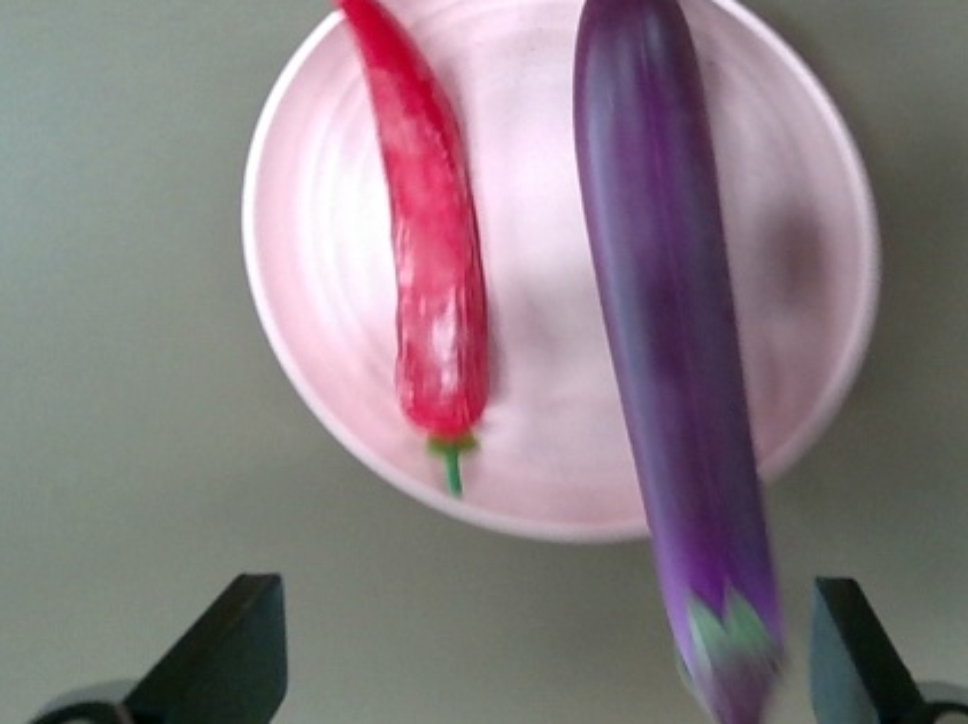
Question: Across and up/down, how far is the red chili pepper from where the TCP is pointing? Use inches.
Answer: 2 in left; 2 in up.

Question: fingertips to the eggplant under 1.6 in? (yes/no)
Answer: No.

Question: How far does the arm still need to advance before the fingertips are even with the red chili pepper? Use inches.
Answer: Roughly 5 in.

